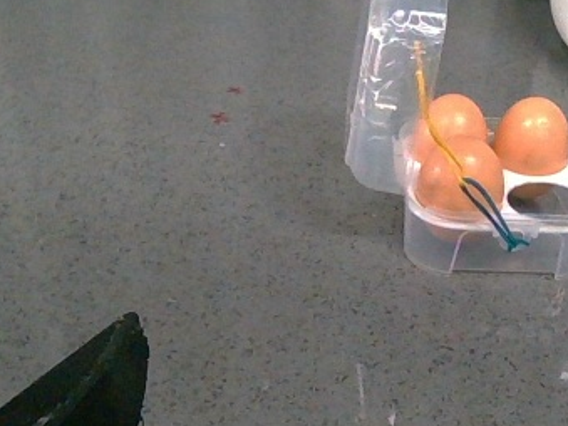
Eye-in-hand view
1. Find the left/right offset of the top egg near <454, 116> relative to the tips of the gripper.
right by 1.6 in
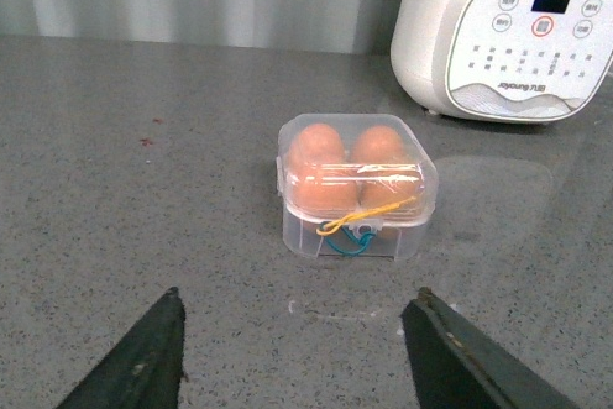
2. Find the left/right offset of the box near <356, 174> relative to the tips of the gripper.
right by 2.3 in
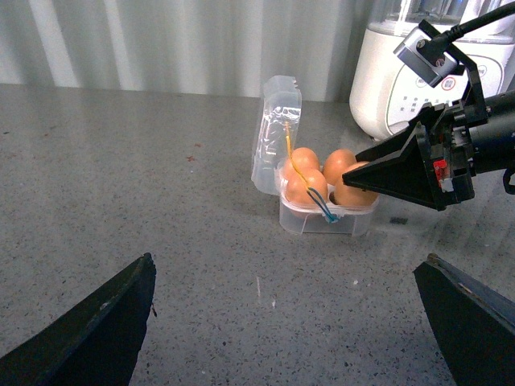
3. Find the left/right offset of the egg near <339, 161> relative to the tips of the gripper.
right by 3.2 in
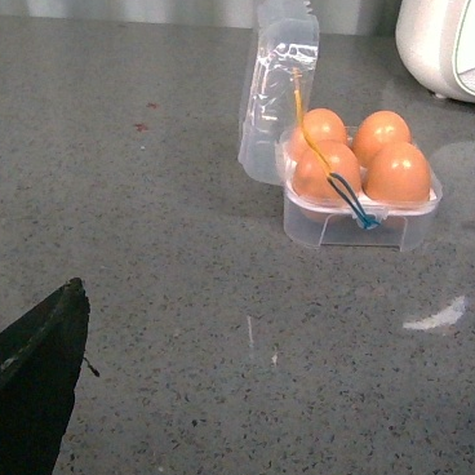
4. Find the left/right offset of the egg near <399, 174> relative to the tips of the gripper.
right by 3.3 in
